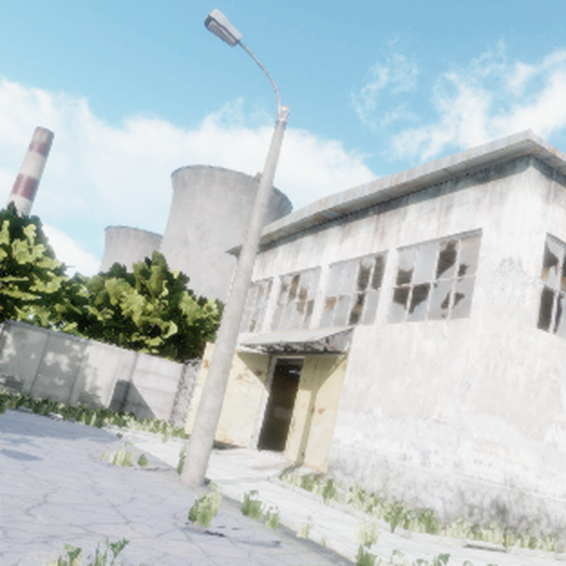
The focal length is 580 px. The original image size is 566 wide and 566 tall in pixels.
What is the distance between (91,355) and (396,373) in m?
16.5

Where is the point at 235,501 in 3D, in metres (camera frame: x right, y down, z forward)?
(-0.89, 4.22, 11.10)

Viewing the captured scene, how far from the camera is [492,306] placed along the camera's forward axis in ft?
48.5

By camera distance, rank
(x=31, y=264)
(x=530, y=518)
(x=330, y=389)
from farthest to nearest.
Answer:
1. (x=31, y=264)
2. (x=330, y=389)
3. (x=530, y=518)

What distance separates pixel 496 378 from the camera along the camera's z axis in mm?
13955

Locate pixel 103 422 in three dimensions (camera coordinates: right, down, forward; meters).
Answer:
(-7.23, 5.69, 23.62)

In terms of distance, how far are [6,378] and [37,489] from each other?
65.7 feet

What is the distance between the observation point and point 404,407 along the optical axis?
16442 mm

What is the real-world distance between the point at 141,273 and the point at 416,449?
22.9 metres

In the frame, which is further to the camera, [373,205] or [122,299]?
[122,299]

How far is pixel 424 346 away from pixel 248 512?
28.0 ft

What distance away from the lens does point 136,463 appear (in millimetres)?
13379

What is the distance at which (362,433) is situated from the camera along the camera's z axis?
17.7 m

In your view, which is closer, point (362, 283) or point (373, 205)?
point (373, 205)

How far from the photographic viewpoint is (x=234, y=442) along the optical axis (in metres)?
23.6

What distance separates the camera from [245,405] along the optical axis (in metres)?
24.0

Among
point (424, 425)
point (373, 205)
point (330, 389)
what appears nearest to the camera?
point (424, 425)

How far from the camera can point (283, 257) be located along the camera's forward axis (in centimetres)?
2648

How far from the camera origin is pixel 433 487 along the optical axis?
14.6 m

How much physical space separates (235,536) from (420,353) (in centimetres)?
1009

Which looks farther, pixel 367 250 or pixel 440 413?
pixel 367 250

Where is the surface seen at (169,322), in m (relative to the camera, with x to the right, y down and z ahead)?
(-6.58, 2.36, 33.90)

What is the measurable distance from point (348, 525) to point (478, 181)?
10415 mm
